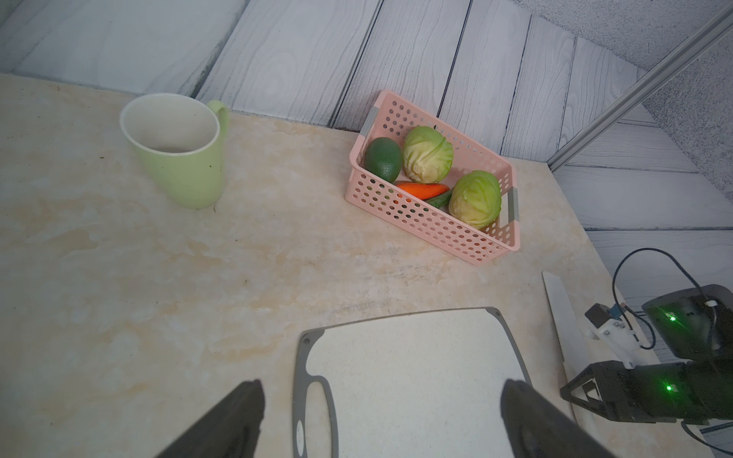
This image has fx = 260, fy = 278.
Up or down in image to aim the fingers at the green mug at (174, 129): Up
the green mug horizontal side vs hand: Left
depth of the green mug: 28.3 cm
